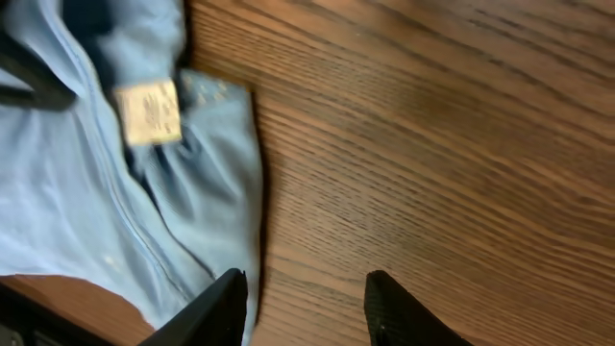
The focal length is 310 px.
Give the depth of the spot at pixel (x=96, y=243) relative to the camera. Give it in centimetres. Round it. 21 cm
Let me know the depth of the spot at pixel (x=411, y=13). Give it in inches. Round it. 5 in
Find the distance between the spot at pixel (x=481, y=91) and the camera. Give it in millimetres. 122 mm
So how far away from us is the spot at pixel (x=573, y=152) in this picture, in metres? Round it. 0.12 m
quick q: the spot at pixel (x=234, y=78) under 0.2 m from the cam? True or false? true
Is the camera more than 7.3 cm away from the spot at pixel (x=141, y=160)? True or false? true
